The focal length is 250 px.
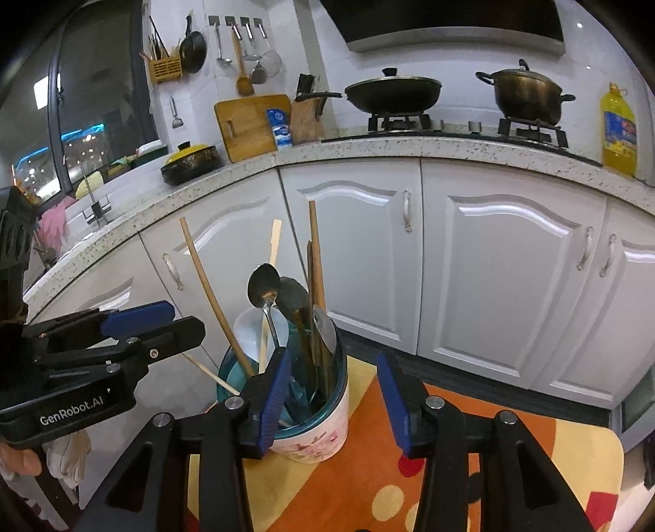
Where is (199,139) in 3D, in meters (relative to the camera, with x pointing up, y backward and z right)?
(0.710, -0.913, -0.611)

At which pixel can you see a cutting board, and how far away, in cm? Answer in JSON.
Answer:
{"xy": [249, 124], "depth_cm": 82.9}

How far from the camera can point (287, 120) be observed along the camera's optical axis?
0.91 meters

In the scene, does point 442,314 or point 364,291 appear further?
point 364,291

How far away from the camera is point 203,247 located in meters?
0.59

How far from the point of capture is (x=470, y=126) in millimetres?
431

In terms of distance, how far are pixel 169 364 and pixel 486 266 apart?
85.0 centimetres

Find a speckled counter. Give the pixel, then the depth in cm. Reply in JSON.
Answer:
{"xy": [409, 147], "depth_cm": 44.6}

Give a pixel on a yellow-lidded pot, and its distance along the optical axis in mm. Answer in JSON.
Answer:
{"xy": [190, 162], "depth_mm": 731}

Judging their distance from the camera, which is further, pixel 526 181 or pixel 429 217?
pixel 429 217

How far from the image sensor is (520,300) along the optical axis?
49.6 centimetres

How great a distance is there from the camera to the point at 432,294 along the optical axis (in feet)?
2.18

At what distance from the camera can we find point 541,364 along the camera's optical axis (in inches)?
20.91

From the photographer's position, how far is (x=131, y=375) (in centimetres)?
8.0

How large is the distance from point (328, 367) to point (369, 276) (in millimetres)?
572

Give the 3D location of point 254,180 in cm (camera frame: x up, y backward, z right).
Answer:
(31.9, -66.2, -21.8)

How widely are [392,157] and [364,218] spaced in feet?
0.63

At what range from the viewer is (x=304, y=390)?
234 mm

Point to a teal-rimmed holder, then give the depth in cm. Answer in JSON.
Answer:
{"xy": [310, 426], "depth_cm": 16.4}

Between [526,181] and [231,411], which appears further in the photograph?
[526,181]
